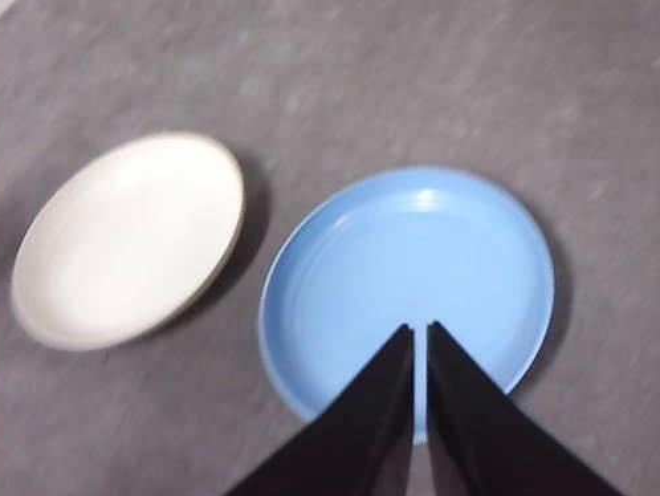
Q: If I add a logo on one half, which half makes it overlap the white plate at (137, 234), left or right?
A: left
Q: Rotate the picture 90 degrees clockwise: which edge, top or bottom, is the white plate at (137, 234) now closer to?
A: top
